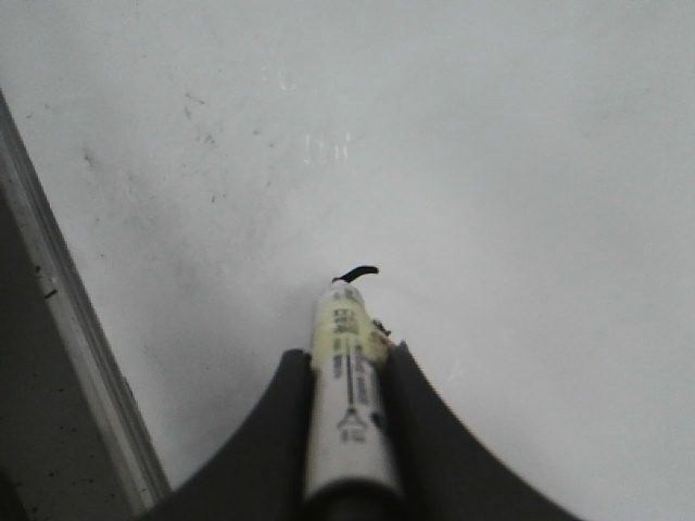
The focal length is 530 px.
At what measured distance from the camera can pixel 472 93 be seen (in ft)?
0.599

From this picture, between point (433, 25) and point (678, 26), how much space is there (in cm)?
7.6

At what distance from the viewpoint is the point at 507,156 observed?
0.579 ft

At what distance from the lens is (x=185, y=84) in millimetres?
228

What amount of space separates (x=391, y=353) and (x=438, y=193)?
8.2 centimetres

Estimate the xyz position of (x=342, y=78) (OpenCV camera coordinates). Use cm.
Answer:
(-0.3, -6.4, 20.1)

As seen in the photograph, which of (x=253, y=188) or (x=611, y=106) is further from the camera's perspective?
(x=253, y=188)

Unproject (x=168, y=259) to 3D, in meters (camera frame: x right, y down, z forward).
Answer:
(-0.076, 0.005, 0.221)

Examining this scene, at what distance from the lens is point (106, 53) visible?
0.245 metres

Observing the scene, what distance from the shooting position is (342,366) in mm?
108

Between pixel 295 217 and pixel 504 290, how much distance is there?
8.1 centimetres

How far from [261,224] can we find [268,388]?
118 millimetres

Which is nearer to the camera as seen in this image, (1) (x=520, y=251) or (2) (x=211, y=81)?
(1) (x=520, y=251)

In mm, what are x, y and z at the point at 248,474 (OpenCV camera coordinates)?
(-14, 30, 70)

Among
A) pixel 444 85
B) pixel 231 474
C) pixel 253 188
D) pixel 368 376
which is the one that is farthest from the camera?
pixel 253 188

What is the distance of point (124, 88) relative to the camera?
0.785 ft

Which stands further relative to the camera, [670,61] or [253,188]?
[253,188]

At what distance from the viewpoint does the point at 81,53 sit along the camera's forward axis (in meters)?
0.251

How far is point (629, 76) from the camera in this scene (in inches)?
6.53

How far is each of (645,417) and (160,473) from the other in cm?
17.5

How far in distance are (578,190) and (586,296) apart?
33 mm

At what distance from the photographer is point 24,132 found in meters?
0.258

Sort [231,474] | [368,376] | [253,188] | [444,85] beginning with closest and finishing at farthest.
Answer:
1. [231,474]
2. [368,376]
3. [444,85]
4. [253,188]
